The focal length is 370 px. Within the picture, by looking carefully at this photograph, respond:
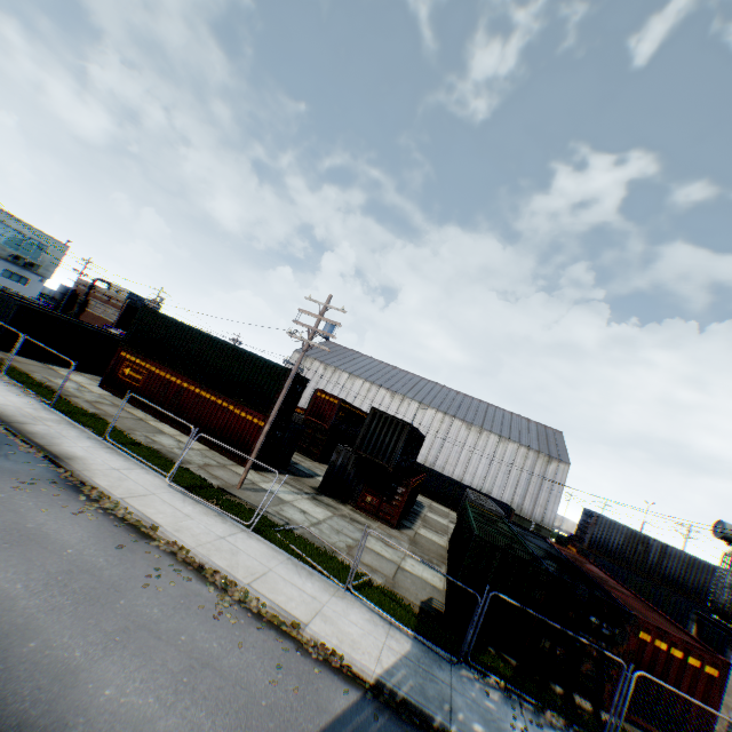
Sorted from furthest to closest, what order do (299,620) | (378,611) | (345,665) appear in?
(378,611), (299,620), (345,665)

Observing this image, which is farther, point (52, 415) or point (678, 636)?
point (52, 415)

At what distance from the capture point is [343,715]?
23.1 feet

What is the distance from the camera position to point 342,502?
2230cm

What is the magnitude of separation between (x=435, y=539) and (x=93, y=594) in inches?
799

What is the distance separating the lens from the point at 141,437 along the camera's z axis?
57.2 ft

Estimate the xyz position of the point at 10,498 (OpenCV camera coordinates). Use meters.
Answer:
(-8.76, 3.26, 9.02)

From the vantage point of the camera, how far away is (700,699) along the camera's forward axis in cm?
1095

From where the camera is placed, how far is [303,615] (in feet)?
30.3

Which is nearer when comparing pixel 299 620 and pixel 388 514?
pixel 299 620

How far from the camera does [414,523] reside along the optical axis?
25.6 metres

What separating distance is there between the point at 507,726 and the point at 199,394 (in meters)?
20.1

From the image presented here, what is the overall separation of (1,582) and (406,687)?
27.5ft

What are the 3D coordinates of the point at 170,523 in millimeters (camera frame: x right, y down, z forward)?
(-5769, 4653, 10828)

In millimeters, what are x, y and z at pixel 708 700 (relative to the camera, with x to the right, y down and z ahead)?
(10186, 9948, 10883)

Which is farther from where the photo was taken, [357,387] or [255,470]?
[357,387]

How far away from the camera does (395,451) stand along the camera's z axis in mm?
20875

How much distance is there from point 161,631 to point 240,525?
575cm

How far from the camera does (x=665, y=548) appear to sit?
27453 millimetres

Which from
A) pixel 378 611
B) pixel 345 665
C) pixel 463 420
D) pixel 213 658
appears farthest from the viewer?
pixel 463 420

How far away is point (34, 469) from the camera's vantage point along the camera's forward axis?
1081 cm

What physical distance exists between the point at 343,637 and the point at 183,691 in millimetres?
4134

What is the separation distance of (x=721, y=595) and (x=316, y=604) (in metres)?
15.5
